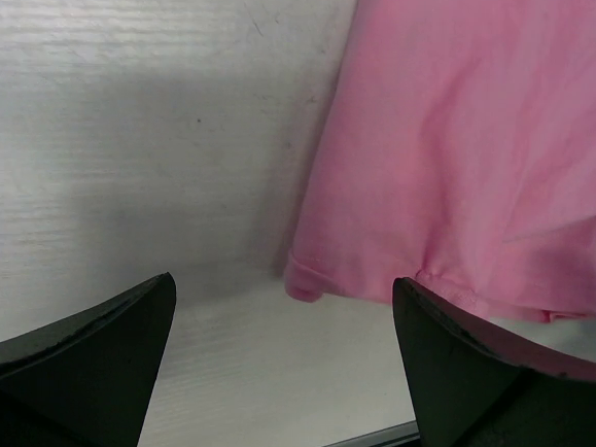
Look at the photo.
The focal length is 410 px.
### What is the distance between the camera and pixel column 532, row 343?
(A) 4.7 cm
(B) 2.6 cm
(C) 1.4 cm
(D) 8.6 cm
(D)

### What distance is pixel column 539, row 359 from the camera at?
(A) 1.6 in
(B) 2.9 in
(B)

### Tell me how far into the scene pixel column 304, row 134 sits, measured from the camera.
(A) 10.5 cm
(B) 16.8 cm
(B)

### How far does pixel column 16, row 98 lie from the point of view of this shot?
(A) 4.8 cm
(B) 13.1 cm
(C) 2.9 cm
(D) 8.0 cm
(B)

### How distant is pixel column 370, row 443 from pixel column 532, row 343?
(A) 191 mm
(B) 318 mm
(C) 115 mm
(A)

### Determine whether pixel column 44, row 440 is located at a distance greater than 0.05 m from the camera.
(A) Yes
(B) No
(A)

